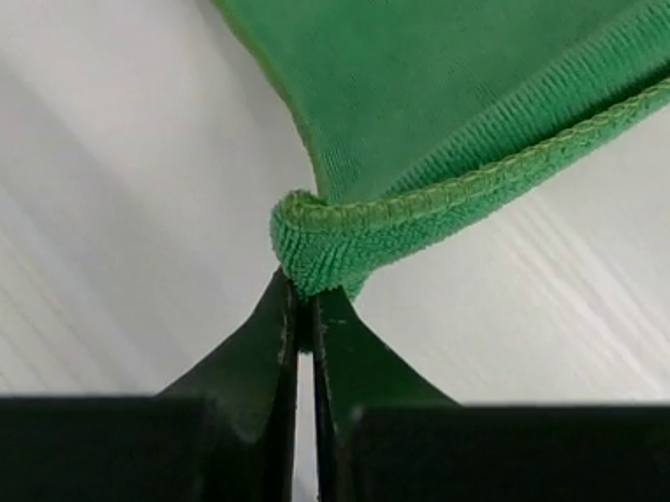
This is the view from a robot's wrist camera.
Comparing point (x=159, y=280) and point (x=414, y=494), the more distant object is point (x=159, y=280).
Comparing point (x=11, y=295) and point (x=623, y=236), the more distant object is point (x=11, y=295).
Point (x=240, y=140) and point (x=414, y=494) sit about 30 cm from each other.
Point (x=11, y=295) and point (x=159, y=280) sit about 8 cm from each other.
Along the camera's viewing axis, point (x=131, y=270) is 33 cm out.
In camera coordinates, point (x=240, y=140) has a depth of 32 cm.
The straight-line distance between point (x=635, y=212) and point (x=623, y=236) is 1 cm.
